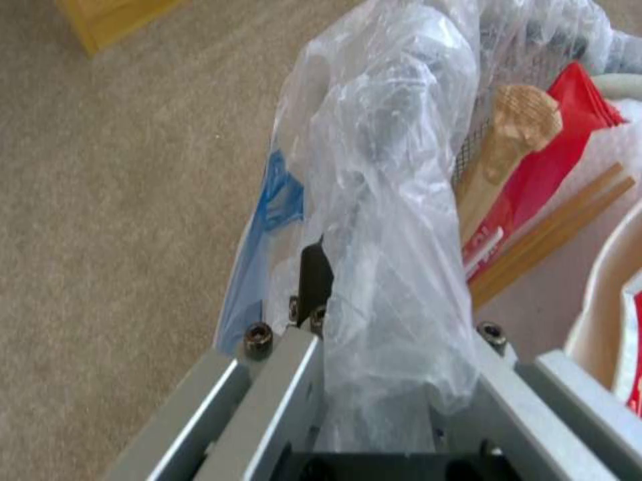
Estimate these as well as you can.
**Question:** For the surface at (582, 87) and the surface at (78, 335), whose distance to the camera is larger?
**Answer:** The surface at (78, 335) is more distant.

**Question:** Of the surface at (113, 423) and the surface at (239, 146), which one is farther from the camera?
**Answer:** The surface at (239, 146) lies farther out.

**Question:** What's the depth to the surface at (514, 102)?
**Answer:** Approximately 11.1 cm.

